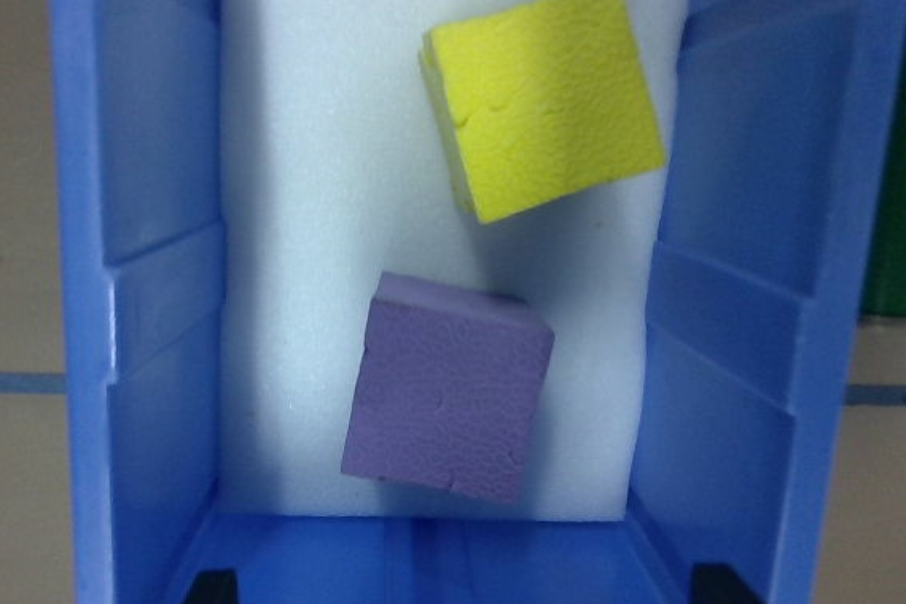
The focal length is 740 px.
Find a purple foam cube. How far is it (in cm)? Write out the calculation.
Position in the image: (445, 410)
Edge pixels: (359, 372), (536, 405)
Span in the image = sqrt((536 - 359)**2 + (405 - 372)**2) = 180 px
True span ~ 5.8 cm
Distance from the camera = focal length * true span / span in the image = 740 * 5.8 / 180 = 23.8 cm
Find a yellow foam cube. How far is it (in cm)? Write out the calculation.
Position in the image: (548, 94)
Edge pixels: (513, 7), (571, 194)
Span in the image = sqrt((571 - 513)**2 + (194 - 7)**2) = 196 px
True span ~ 5.7 cm
Distance from the camera = focal length * true span / span in the image = 740 * 5.7 / 196 = 21.5 cm
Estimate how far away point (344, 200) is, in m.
0.283
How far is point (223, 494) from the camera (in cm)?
30.4
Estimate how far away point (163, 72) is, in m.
0.222
